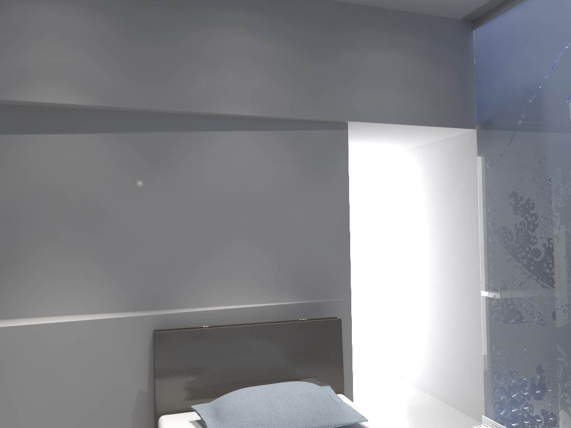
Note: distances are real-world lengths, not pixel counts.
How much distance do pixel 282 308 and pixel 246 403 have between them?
0.76 metres

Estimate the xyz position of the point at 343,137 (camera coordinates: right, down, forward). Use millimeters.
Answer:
(360, -479, 3088)

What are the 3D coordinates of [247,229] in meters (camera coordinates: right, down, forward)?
(-0.22, 0.09, 2.89)

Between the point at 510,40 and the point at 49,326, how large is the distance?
3.07 m

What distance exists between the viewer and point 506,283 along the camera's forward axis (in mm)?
3096

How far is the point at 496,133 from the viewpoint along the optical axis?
3.17 meters

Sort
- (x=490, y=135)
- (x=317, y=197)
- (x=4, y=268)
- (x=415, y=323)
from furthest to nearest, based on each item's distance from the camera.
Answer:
(x=415, y=323)
(x=490, y=135)
(x=317, y=197)
(x=4, y=268)

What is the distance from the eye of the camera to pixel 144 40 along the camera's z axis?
269 cm

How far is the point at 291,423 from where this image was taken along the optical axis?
213cm

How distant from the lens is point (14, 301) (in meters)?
2.52

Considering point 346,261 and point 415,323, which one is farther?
point 415,323

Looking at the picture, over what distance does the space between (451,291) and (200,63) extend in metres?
2.39

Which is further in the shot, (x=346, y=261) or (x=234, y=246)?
(x=346, y=261)

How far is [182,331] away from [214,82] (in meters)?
1.38

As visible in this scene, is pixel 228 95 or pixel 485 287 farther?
pixel 485 287

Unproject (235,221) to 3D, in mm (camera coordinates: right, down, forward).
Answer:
(-293, 44, 2870)

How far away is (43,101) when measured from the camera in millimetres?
2514

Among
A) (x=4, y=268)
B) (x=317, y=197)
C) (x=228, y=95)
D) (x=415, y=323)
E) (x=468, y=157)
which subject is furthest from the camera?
(x=415, y=323)

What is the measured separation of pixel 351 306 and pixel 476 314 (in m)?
0.97

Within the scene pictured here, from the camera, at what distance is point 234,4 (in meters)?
2.86

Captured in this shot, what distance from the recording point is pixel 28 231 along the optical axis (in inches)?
100

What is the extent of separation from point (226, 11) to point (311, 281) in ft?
5.44

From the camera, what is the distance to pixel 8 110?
8.35 feet
